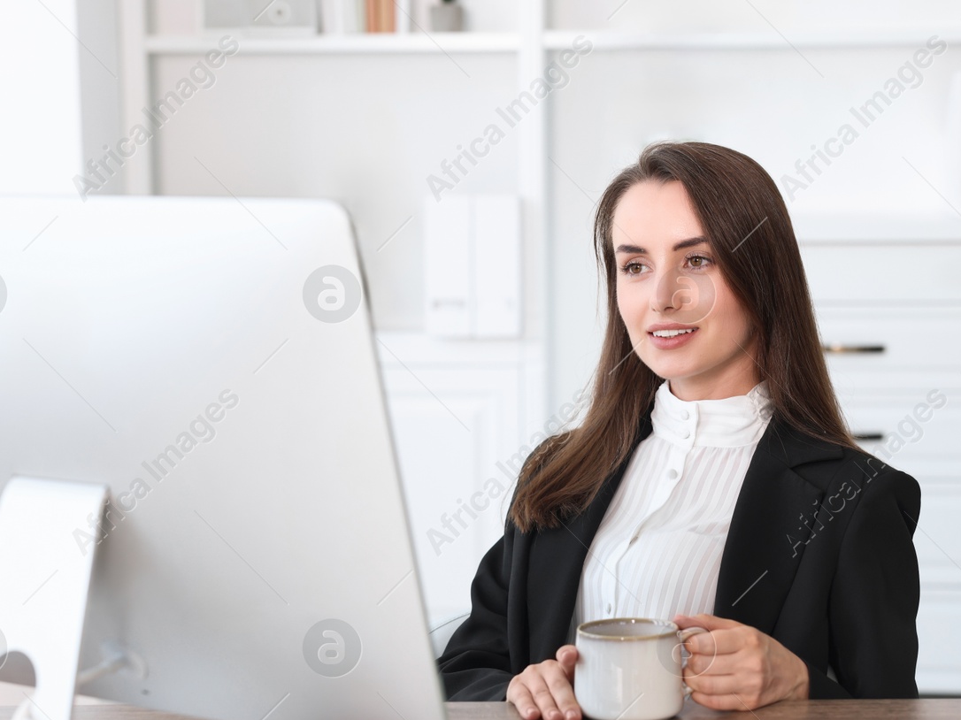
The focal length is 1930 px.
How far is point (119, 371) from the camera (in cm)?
124.8
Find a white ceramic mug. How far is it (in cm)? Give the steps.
Pixel: (630, 670)
Opposite edges: (573, 679), (684, 660)
Apparent span = sqrt((684 - 573)^2 + (679 - 660)^2) = 113 px
Physical span: about 9.1 cm
Distance = focal length * physical span / apparent span = 1930 * 9.1 / 113 = 155.4 cm
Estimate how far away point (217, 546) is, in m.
1.27
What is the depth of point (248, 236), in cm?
118.7
